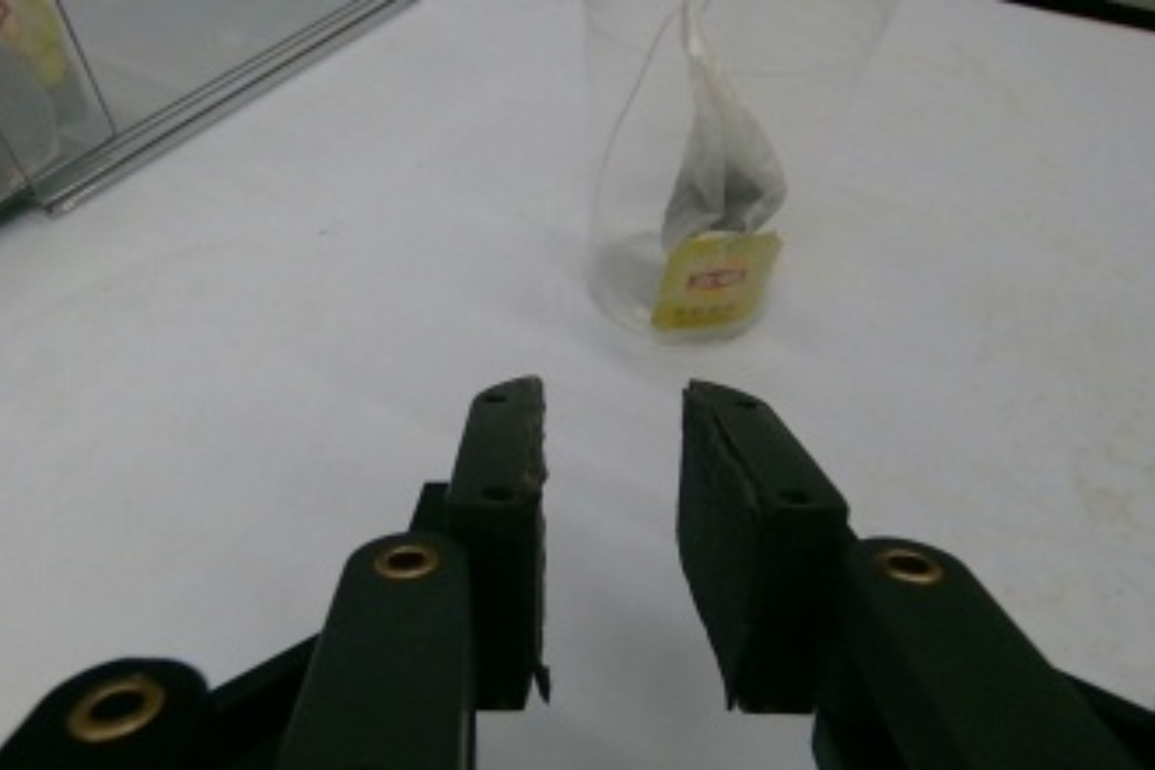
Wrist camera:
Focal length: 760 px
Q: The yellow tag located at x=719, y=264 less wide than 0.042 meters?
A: yes
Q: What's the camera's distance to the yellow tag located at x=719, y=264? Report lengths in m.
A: Roughly 0.175 meters.
